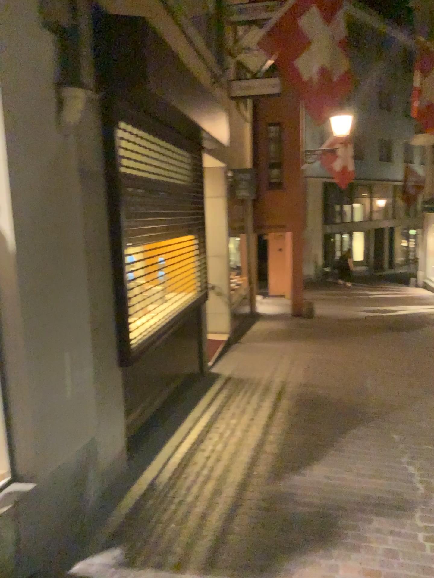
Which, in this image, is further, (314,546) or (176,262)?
(176,262)

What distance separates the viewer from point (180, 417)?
4.60 m

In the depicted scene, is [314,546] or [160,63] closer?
[314,546]

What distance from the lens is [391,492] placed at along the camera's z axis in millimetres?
3277

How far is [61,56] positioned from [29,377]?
5.69 ft

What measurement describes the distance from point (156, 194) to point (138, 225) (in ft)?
1.72

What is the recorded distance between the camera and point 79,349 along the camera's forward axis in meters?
2.87

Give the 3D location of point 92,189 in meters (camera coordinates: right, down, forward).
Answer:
(-0.80, -0.60, 3.11)

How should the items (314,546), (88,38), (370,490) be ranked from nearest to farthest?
(314,546) < (88,38) < (370,490)

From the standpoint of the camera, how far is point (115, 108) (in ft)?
10.9

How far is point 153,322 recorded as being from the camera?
4203 mm

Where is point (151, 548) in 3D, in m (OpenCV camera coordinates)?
(-0.35, 1.45, 2.62)

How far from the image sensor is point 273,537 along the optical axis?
8.98 ft

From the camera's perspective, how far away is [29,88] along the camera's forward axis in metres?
2.38

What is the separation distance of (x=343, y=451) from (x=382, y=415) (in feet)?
3.42

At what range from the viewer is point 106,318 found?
3287 mm

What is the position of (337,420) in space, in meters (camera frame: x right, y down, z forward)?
(1.15, 1.31, 4.61)

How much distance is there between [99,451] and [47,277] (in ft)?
4.30

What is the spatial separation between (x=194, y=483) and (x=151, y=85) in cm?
287

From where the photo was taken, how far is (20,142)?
2.31 metres

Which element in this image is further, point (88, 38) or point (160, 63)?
point (160, 63)

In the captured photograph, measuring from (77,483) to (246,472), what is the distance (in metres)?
1.26

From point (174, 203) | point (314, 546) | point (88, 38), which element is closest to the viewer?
point (314, 546)
